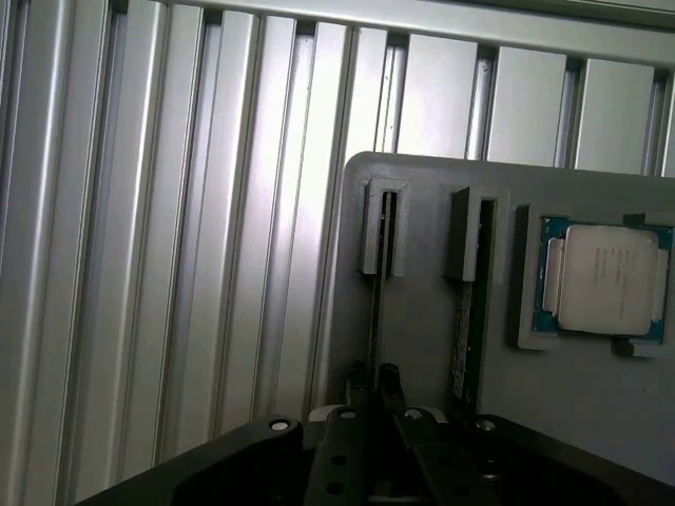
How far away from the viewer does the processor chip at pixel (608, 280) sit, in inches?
6.4 in
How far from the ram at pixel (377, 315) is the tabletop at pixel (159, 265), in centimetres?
9.4 cm
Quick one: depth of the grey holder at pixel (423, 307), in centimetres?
17.3 cm
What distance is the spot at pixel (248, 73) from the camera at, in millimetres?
177 mm
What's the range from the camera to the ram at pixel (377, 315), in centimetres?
16.5 cm
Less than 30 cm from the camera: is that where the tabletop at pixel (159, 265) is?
yes
